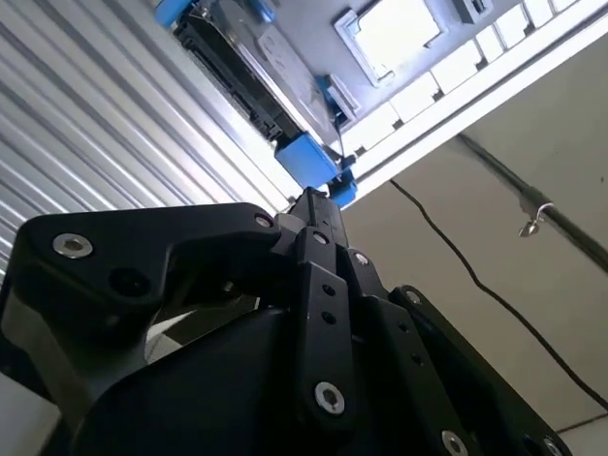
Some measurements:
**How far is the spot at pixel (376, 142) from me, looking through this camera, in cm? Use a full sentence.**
The estimated depth of the spot at pixel (376, 142) from the camera is 34.0cm.

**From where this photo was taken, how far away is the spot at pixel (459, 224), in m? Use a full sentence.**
The z-distance from the camera to the spot at pixel (459, 224) is 1.344m.

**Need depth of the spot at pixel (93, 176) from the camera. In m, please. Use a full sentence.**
The z-distance from the camera to the spot at pixel (93, 176) is 0.355m.

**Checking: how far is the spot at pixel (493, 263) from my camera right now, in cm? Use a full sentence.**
Along the camera's viewing axis, the spot at pixel (493, 263) is 143.7cm out.

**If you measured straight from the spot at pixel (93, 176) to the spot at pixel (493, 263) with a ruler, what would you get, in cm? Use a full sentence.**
The real-world distance between the spot at pixel (93, 176) and the spot at pixel (493, 263) is approximately 142.3cm.

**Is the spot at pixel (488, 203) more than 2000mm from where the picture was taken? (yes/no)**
no

